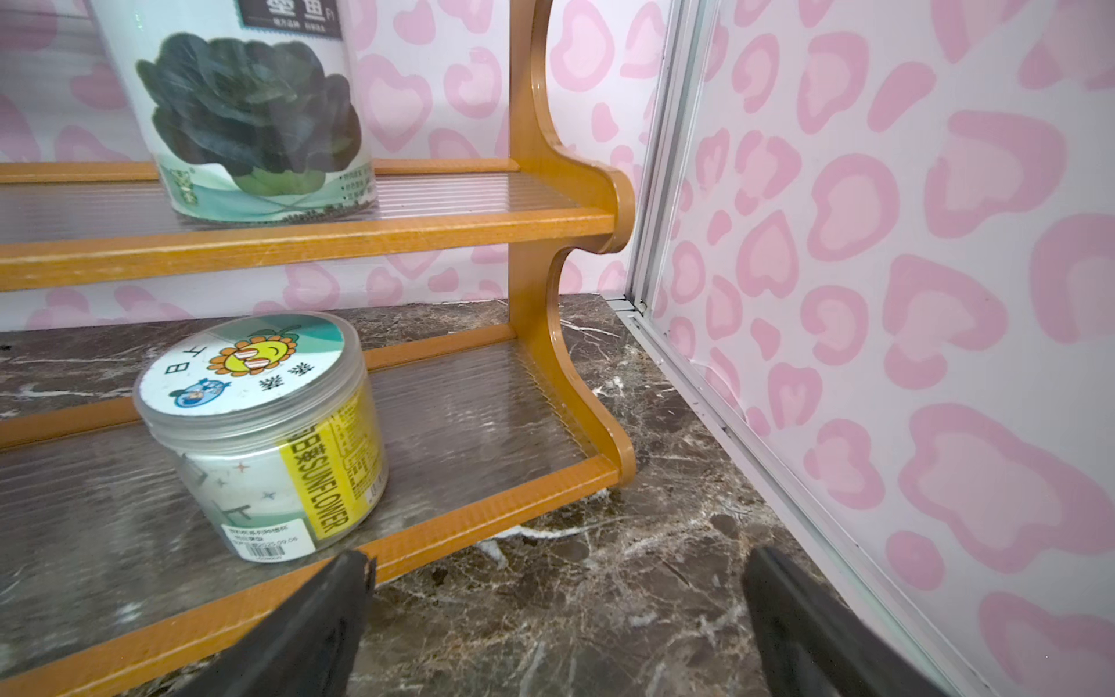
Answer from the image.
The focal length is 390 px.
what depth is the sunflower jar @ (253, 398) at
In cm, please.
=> 15.6 centimetres
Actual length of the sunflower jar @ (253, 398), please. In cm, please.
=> 11.5 centimetres
